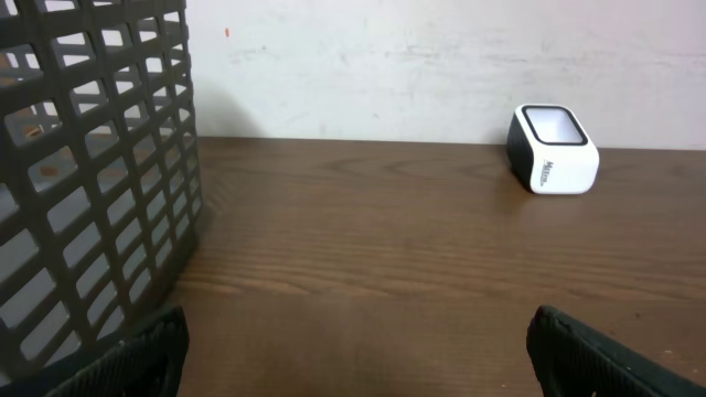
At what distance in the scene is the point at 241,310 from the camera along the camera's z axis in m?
0.31

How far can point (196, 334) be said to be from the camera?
0.29m

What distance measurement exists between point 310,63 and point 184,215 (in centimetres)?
31.2

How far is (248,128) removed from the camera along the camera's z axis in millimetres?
596

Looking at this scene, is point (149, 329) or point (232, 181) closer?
point (149, 329)

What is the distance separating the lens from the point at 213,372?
0.26 meters

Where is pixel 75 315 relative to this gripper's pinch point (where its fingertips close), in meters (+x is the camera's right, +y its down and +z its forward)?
(-0.154, 0.031, 0.101)

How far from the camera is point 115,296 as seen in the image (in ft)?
0.79

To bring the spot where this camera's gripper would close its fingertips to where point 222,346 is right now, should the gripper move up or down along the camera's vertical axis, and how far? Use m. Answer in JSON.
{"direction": "down", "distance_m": 0.081}

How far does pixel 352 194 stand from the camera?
0.47 m

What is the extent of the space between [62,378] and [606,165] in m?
0.67

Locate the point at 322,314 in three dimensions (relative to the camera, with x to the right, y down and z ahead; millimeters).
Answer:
(-28, 99, 306)

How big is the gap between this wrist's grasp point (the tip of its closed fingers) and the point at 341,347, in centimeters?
20.2

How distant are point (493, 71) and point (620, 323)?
0.39 metres

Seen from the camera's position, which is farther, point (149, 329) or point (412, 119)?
point (412, 119)

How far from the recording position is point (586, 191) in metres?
0.49

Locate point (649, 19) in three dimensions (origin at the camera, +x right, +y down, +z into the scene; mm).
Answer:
(421, -257, 508)

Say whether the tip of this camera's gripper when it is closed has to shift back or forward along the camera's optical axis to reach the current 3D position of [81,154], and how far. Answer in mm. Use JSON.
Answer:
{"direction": "forward", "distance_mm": 89}

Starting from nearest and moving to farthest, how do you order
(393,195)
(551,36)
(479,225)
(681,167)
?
(479,225)
(393,195)
(551,36)
(681,167)

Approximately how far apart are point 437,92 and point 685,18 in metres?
0.36

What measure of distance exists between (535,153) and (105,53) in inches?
17.50

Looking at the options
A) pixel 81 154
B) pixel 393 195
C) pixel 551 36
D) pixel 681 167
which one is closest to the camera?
pixel 81 154

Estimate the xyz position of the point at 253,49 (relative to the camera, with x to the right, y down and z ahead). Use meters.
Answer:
(-0.152, -0.223, 0.530)

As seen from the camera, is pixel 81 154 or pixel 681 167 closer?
pixel 81 154

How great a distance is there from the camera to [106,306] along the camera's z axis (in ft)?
0.76

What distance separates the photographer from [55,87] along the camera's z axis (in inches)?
6.36

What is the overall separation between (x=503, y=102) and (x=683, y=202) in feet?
0.90
